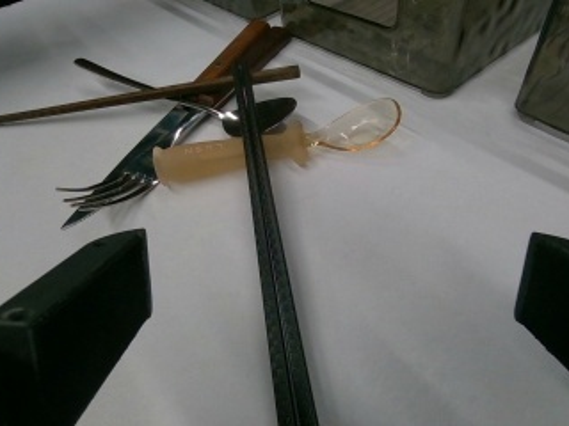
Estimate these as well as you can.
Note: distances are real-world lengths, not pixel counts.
Q: how far apart point (32, 103) and point (445, 118)
A: 29.2 centimeters
Q: Need depth of point (32, 103) from the camera.
A: 29.4 centimeters
Q: Point (464, 331) closer than point (297, 142)? True or false?
A: true
Q: From where this photo was taken, how far away is point (534, 57)?
A: 17.9 centimeters
